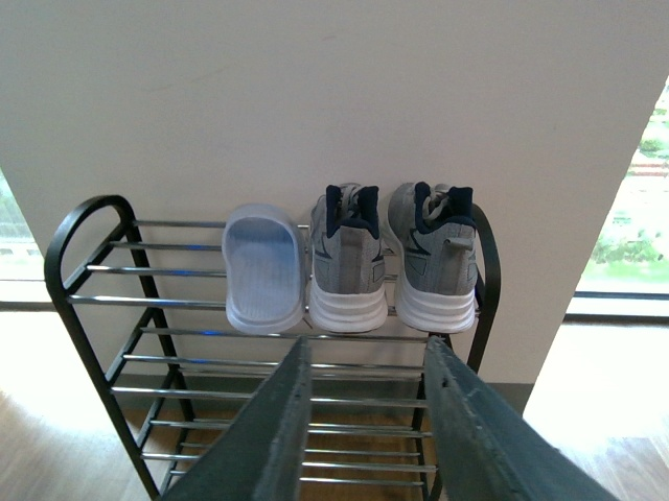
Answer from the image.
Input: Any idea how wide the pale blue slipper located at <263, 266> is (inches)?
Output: My estimate is 3.4 inches.
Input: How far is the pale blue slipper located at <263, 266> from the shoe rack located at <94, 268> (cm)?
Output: I'd say 21.2 centimeters.
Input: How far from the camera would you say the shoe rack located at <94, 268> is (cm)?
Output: I'd estimate 50.2 centimeters.
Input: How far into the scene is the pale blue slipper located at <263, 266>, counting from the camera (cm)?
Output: Approximately 47.8 centimeters.
